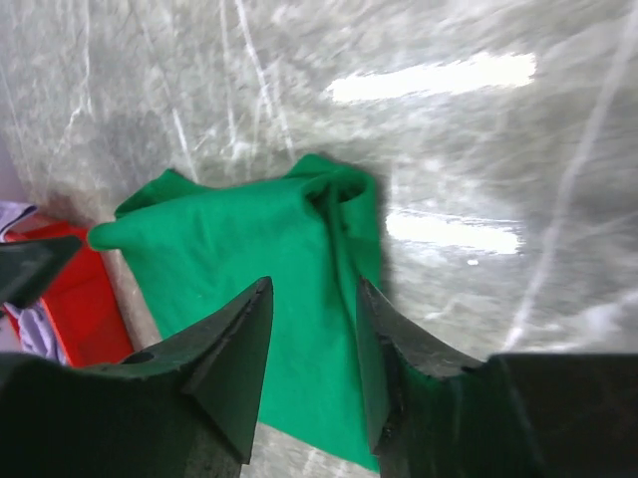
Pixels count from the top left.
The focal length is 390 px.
From where the picture was taken, the spot at (617, 21) is about 126 millimeters away.
Comparing the spot at (522, 259) and the spot at (325, 97), the more distant object is the spot at (325, 97).
Of the two, the spot at (127, 183) and the spot at (214, 394), the farther is the spot at (127, 183).
Judging by eye, the spot at (43, 201) is 557 millimeters from the camera.
Along the camera's viewing axis, the spot at (356, 258) is 210 millimeters out.
The distance separating the spot at (356, 258) and the spot at (214, 394) is roughly 142 millimeters.
